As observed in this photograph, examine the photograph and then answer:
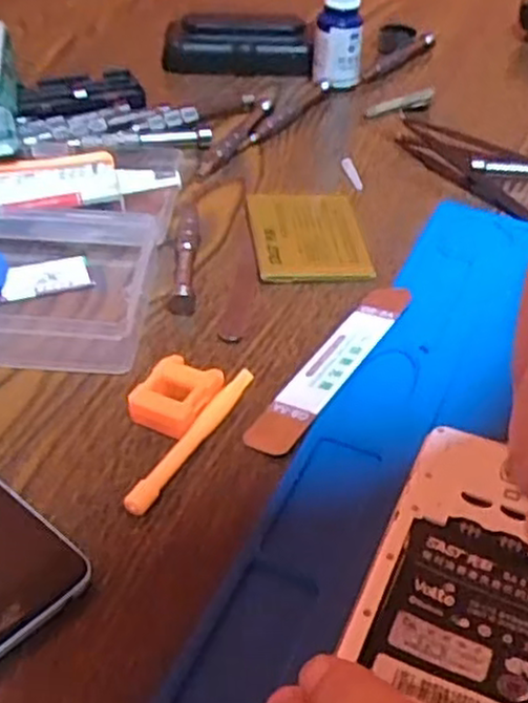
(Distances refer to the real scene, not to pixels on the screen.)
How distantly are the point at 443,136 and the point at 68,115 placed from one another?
0.225m

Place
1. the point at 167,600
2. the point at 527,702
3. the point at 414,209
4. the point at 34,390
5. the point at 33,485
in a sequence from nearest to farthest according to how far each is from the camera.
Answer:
the point at 527,702
the point at 167,600
the point at 33,485
the point at 34,390
the point at 414,209

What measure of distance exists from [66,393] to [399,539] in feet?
0.480

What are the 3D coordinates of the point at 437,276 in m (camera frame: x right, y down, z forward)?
(0.082, -0.034, 0.378)

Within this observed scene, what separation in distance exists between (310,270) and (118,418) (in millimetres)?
129

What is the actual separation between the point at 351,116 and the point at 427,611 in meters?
0.372

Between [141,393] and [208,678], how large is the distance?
116 mm

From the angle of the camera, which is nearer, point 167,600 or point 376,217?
point 167,600

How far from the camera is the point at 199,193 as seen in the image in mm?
441

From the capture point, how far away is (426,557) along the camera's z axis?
0.809ft

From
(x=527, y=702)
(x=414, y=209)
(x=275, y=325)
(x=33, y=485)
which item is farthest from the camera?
(x=414, y=209)

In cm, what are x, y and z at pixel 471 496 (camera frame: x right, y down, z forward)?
(7.2, 5.1, 26.5)

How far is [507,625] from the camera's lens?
23.0cm

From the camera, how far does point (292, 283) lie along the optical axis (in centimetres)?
37.6

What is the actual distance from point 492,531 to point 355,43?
0.380 meters

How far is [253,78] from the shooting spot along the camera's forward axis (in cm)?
56.5

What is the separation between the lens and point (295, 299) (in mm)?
368

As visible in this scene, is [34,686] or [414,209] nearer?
[34,686]

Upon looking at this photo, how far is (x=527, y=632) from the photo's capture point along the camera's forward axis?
228mm

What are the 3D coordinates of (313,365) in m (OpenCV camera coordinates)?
(0.021, 0.007, 0.329)

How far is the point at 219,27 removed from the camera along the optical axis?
0.565 metres

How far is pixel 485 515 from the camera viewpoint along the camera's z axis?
259mm

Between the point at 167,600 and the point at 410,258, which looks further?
the point at 410,258
